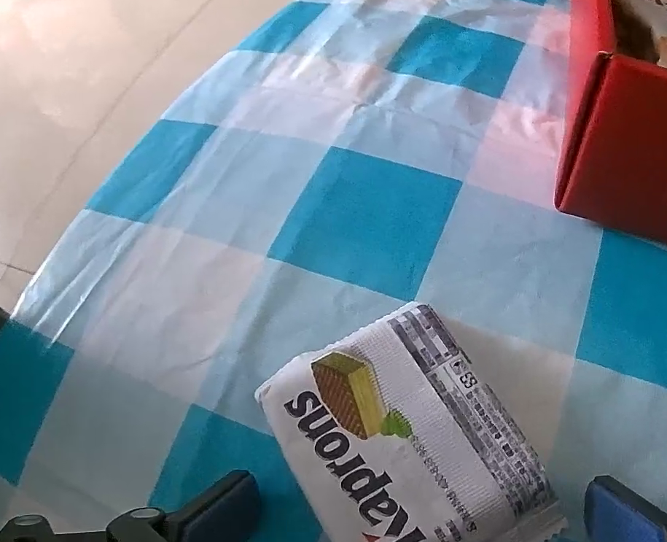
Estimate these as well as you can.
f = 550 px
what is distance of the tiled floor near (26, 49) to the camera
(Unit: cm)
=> Around 90.5 cm.
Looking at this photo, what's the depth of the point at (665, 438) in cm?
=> Close to 13.9 cm.
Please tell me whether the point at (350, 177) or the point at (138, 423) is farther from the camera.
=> The farther one is the point at (350, 177).
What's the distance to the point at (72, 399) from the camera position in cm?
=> 17.6 cm or so.
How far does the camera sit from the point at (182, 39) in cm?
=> Estimated at 77.1 cm.
